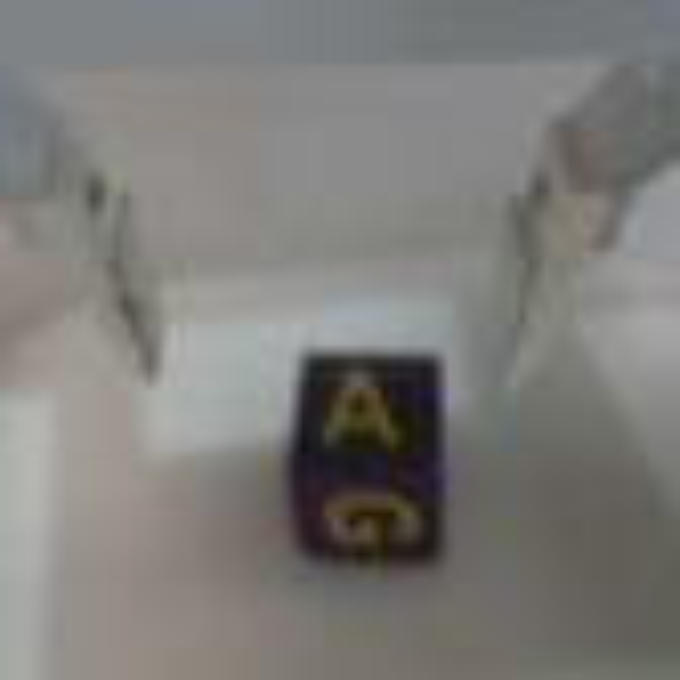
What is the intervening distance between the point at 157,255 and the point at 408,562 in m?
0.125

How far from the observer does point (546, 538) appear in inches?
7.85

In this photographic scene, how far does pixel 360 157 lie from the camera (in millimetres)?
248

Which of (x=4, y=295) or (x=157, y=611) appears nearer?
(x=157, y=611)

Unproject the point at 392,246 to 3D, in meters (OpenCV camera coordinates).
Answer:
(0.014, -0.029, 0.263)

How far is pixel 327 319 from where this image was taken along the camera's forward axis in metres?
0.247

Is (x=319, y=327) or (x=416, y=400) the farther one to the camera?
(x=319, y=327)

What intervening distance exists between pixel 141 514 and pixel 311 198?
10.5 cm

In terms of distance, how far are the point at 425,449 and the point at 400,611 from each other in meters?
0.042

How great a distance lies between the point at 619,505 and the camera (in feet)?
0.676

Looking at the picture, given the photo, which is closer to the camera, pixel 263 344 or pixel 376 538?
pixel 376 538

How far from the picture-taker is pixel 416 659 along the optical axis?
17.8cm

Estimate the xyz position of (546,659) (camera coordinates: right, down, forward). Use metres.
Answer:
(0.041, 0.067, 0.179)

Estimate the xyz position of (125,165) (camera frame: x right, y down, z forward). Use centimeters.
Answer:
(-6.3, -5.0, 24.2)

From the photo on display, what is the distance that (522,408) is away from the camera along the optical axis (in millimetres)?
226

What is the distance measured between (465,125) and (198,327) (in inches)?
3.78

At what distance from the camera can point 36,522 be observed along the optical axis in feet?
0.661

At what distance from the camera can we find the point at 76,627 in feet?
0.600

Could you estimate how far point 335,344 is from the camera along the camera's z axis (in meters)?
0.240

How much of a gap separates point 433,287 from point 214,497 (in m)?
0.094

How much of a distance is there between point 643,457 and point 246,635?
0.107 metres
